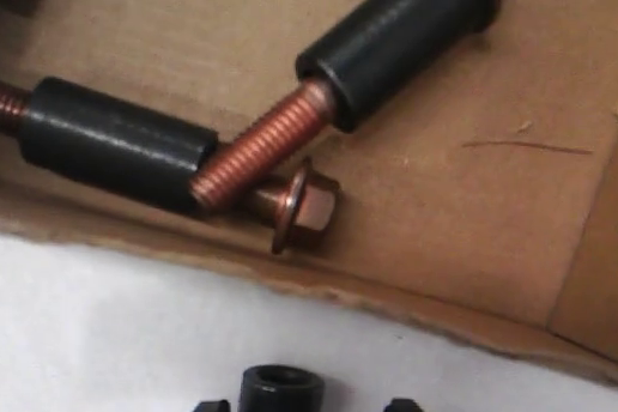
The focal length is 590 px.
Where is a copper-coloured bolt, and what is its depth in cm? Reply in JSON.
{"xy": [297, 119], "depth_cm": 11.7}
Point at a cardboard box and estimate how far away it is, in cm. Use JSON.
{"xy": [534, 250], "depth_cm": 14.3}
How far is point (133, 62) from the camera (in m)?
0.133
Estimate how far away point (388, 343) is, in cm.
14.5
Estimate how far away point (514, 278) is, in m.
0.144
